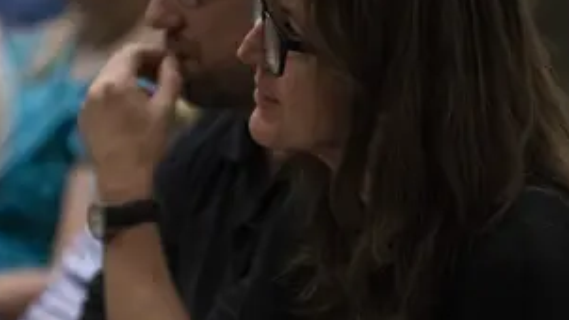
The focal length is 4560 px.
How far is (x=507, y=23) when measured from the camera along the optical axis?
4.16m

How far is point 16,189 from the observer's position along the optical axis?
6760mm

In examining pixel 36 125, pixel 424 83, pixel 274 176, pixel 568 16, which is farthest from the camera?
pixel 568 16

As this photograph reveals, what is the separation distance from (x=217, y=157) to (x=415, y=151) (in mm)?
1032

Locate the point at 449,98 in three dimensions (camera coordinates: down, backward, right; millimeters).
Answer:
(-55, -4091, 148)

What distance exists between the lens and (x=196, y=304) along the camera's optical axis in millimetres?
5032

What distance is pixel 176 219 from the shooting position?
5.19 metres

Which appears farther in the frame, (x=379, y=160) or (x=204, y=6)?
(x=204, y=6)

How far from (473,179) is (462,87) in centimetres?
8

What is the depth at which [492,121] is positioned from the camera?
413 cm

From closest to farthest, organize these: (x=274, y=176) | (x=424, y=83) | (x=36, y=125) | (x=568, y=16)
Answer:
(x=424, y=83) → (x=274, y=176) → (x=36, y=125) → (x=568, y=16)

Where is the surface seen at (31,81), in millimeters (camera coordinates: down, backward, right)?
(-120, -6982, -387)

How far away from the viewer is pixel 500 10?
415 cm

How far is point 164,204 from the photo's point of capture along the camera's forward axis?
5233mm

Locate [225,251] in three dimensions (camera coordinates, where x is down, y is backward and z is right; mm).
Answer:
(100, -4984, -65)

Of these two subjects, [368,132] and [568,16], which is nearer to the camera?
[368,132]

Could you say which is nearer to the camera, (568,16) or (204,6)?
(204,6)

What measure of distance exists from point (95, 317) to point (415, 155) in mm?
1250

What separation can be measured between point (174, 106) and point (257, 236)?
1.04 ft

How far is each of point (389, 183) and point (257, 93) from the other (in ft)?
0.85

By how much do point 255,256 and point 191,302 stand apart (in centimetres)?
40

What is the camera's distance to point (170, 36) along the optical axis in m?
5.15

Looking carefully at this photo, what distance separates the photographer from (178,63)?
5.16 m
